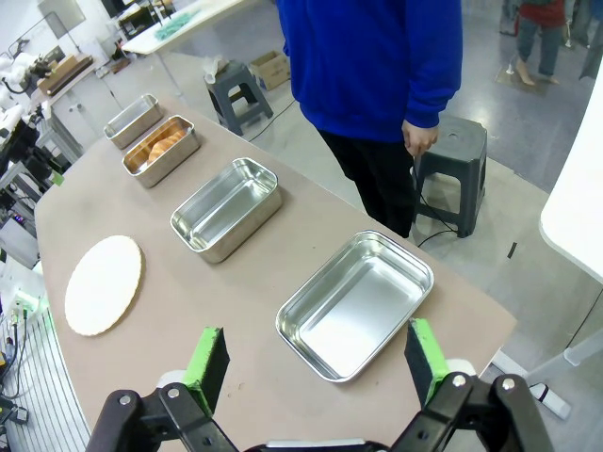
Measured from the camera, the spot at pixel column 314, row 387 is 0.40 m away.
Measured from the camera, the spot at pixel column 46, row 88 is 1.74 m away.
Measured from the camera, the spot at pixel column 253, row 123 is 2.34 m away.
Measured from the camera, the spot at pixel column 76, row 120 is 2.79 m away.
